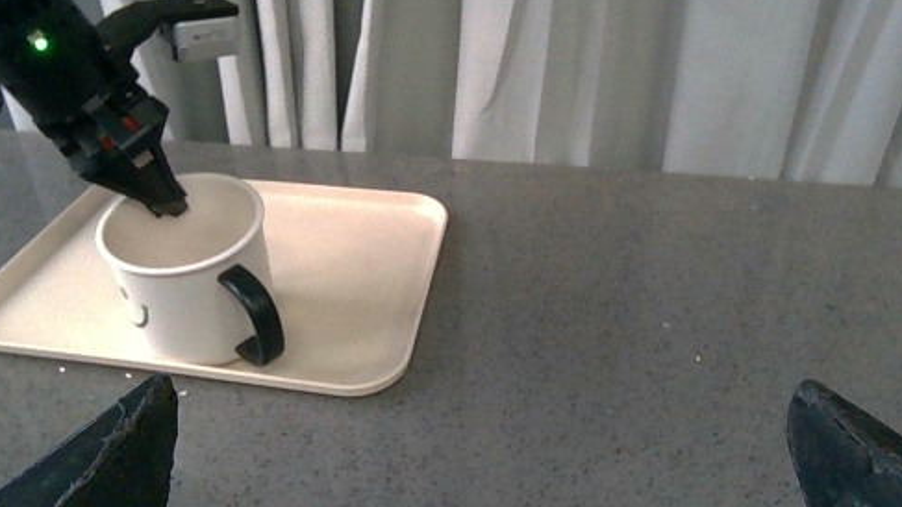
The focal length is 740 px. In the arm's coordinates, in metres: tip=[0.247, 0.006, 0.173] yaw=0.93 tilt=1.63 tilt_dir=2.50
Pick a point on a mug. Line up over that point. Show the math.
Mug: at (189, 271)
Going straight down, the gripper lands: below the image
Offset right in the image ≈ -0.138 m
Offset up in the image ≈ 0.267 m
Image right, in the arm's axes = (cos(yaw), sin(yaw)) = (cos(0.93), sin(0.93)) = (0.598, 0.802)
Image up, in the arm's axes = (-sin(yaw), cos(yaw)) = (-0.802, 0.598)
Move = offset right × image right + offset up × image up = -0.138 × (0.598, 0.802) + 0.267 × (-0.802, 0.598) = (-0.297, 0.049) m
Target = tip + move = (0.247, 0.006) + (-0.297, 0.049) = (-0.050, 0.055) m
Distance to move = √((-0.297)² + 0.049²) = 0.301 m
Already lined up (within 0.02 m)? 0.301 ≥ 0.02, so no
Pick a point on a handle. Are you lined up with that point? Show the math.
Handle: at (263, 346)
Going straight down, the gripper lands: below the image
Offset right in the image ≈ -0.106 m
Offset up in the image ≈ 0.275 m
Image right, in the arm's axes = (cos(yaw), sin(yaw)) = (cos(0.93), sin(0.93)) = (0.598, 0.802)
Image up, in the arm's axes = (-sin(yaw), cos(yaw)) = (-0.802, 0.598)
Move = offset right × image right + offset up × image up = -0.106 × (0.598, 0.802) + 0.275 × (-0.802, 0.598) = (-0.284, 0.079) m
Target = tip + move = (0.247, 0.006) + (-0.284, 0.079) = (-0.037, 0.085) m
Distance to move = √((-0.284)² + 0.079²) = 0.295 m
Lined up (within 0.02 m)? 0.295 ≥ 0.02, so no
